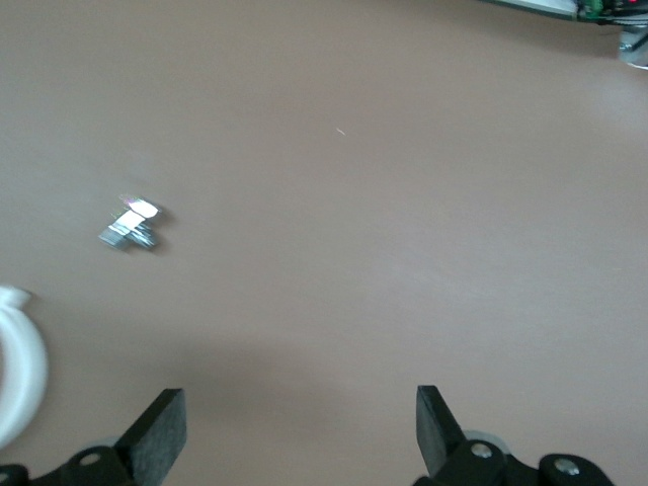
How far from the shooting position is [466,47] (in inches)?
16.90

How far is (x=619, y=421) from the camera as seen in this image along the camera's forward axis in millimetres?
382

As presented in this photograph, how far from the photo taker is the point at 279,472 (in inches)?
14.59

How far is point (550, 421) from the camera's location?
38.1 centimetres

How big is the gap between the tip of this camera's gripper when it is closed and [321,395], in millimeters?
231

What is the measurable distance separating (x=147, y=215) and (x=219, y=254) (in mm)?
80

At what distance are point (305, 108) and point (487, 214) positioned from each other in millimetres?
221

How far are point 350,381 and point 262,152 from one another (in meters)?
0.248

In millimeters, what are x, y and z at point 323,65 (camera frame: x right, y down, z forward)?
(-4, -197, 423)

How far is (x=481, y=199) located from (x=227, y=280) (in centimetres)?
27.4

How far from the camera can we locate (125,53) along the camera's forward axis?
1.378 feet

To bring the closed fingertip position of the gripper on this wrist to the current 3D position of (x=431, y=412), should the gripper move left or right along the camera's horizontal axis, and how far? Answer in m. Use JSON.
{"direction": "right", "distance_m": 0.044}

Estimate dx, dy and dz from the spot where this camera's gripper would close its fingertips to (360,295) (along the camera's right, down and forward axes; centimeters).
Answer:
(4.4, -1.4, 22.9)

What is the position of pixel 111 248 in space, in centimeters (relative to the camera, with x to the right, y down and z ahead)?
(-21.7, 0.1, 39.4)

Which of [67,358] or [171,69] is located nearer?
[67,358]

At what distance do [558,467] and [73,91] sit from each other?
0.506 metres

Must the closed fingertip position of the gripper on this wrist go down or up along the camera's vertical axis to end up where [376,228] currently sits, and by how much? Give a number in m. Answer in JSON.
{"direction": "up", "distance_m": 0.082}

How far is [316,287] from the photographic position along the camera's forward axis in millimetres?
393

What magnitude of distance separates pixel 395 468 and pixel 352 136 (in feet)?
1.094

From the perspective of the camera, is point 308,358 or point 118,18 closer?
point 308,358

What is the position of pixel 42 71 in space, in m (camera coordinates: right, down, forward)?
(-0.305, -0.188, 0.416)

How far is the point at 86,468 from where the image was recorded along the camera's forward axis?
100mm

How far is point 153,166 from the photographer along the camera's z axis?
405 mm

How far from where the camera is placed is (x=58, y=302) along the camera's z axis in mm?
386

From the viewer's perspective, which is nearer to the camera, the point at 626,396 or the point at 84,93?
the point at 626,396
